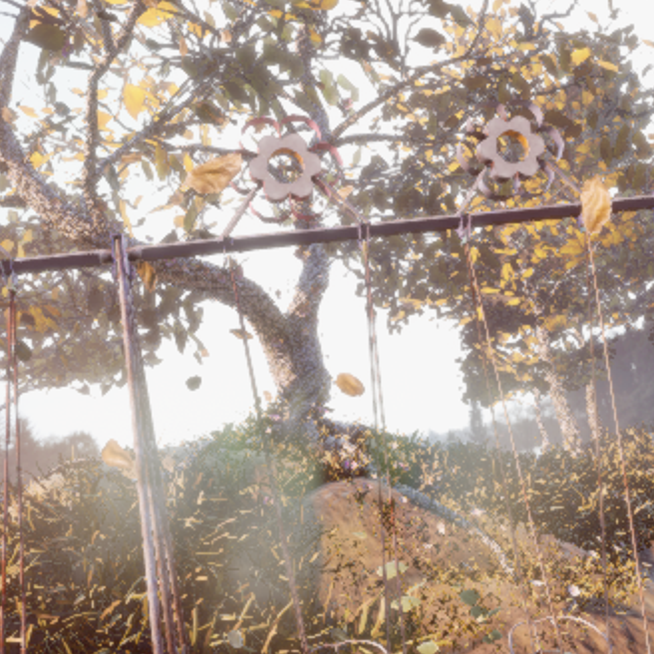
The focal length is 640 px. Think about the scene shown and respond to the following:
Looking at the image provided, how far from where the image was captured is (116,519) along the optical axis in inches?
453

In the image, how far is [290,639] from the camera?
10.3 m

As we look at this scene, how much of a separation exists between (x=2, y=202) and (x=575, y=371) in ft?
132

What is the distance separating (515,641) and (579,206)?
6.96 meters

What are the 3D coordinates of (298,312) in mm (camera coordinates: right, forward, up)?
(-1023, 22453, 374)

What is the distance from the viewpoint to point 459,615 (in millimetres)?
11071

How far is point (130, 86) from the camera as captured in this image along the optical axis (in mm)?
22126

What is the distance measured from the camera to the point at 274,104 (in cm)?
2044

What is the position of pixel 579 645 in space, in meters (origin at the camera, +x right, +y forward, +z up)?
(4.11, 9.84, -5.21)

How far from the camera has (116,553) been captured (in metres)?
10.9

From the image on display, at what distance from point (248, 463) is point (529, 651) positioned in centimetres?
882

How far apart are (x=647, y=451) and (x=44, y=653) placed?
37002mm

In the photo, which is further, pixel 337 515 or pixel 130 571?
pixel 337 515

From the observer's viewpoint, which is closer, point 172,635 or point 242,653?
point 172,635

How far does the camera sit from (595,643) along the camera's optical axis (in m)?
9.91

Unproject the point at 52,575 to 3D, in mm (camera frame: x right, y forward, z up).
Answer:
(-5221, 11533, -4753)

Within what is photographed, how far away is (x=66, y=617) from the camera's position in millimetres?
11008

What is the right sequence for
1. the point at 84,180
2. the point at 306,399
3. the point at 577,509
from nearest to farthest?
1. the point at 84,180
2. the point at 577,509
3. the point at 306,399

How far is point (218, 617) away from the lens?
10705 millimetres

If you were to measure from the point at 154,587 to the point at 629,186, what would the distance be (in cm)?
4105

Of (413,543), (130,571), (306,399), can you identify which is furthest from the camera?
(306,399)

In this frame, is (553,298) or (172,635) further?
(553,298)

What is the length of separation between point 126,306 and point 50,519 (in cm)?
837
